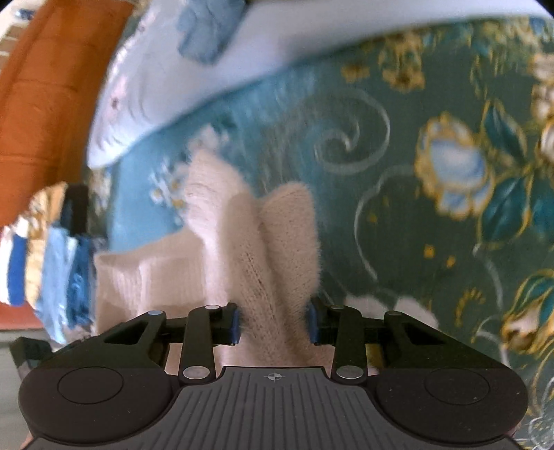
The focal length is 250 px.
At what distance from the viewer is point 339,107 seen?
0.232 meters

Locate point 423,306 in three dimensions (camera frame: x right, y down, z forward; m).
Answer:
(0.119, 0.055, 0.177)

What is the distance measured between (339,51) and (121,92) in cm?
56.0

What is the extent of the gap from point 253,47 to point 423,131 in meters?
0.217

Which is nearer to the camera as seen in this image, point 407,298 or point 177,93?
point 407,298

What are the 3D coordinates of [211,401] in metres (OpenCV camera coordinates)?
(-0.014, 0.038, 0.050)

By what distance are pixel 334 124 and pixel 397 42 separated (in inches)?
4.77

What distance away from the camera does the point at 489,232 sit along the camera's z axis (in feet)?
0.485

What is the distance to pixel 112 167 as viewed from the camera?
0.609 m

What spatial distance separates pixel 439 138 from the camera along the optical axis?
17.4cm

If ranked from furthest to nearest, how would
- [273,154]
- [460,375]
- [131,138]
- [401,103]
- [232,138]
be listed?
[131,138], [232,138], [273,154], [401,103], [460,375]

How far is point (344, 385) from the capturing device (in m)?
0.056

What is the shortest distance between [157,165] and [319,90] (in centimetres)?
33.4

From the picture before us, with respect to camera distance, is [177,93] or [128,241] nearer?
[177,93]

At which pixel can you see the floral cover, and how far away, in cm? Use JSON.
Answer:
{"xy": [433, 173], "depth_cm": 17.9}

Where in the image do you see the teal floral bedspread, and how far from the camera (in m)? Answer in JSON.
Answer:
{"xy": [433, 121], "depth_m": 0.177}

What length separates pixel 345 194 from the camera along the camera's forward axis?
0.227 m

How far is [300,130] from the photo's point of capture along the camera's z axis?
25.8 centimetres

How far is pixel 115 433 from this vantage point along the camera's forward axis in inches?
1.32
